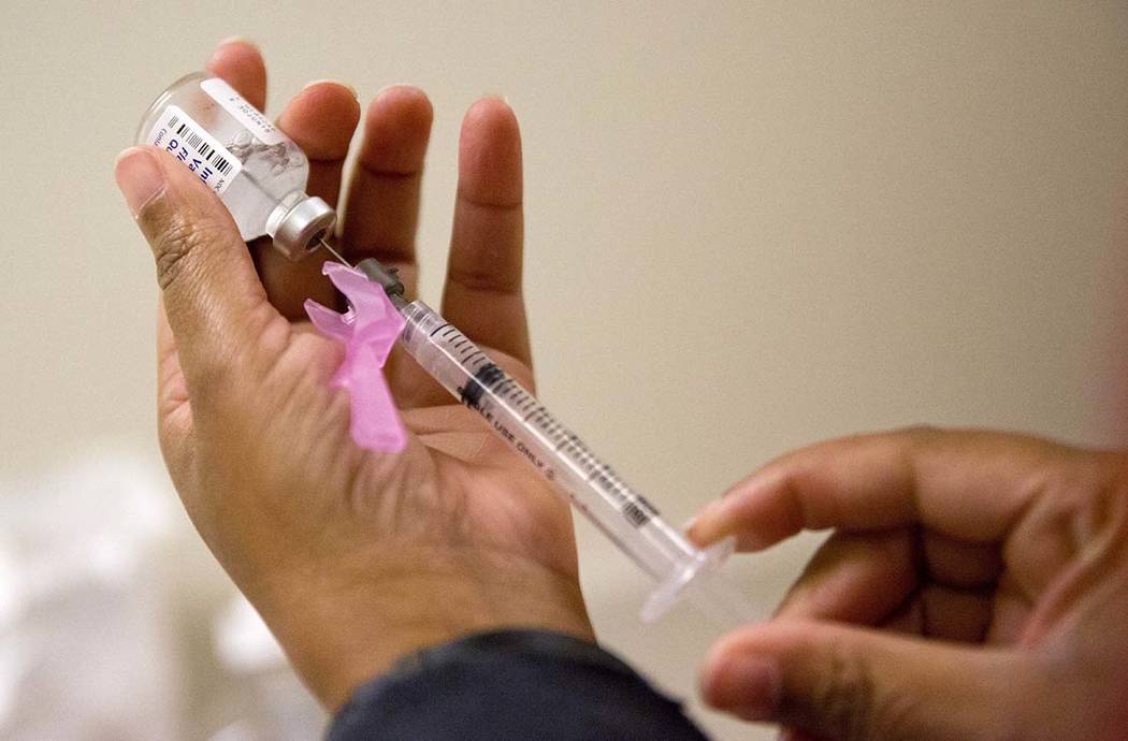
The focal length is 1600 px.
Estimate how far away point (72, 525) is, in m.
0.440
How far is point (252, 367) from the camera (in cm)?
31.1
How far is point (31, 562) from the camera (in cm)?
43.0
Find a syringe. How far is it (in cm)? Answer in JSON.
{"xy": [563, 462], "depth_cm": 31.1}
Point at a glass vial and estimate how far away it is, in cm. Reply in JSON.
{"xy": [241, 160], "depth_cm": 33.1}
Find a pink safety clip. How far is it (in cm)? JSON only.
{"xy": [364, 357], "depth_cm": 32.2}
